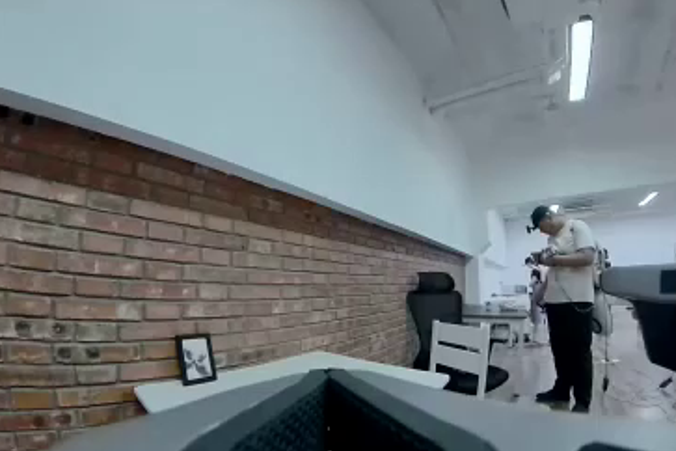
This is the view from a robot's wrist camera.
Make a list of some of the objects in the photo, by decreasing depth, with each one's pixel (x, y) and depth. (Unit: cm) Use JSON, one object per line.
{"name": "black office chair", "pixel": [434, 297], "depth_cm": 200.3}
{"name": "white chair", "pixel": [466, 349], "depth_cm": 163.7}

